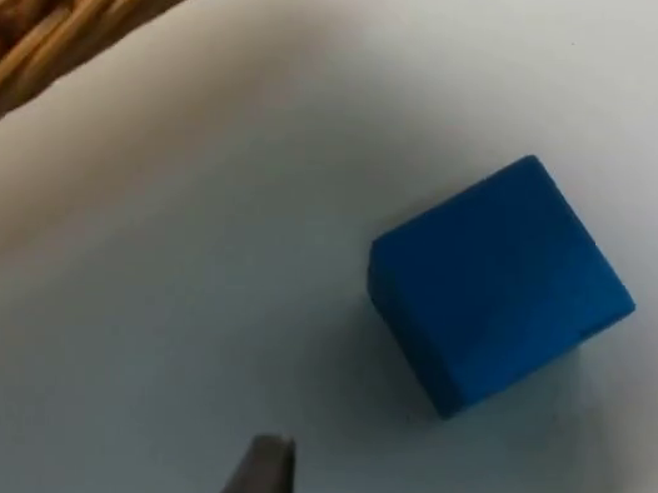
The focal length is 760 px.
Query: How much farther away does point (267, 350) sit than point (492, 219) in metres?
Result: 0.045
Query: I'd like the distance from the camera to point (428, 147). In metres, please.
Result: 0.259
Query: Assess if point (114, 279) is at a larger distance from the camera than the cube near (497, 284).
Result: yep
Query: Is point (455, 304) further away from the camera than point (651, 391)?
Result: nope
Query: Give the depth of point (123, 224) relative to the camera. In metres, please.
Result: 0.251
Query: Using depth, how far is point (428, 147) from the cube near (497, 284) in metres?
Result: 0.084
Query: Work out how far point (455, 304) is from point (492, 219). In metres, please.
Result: 0.024
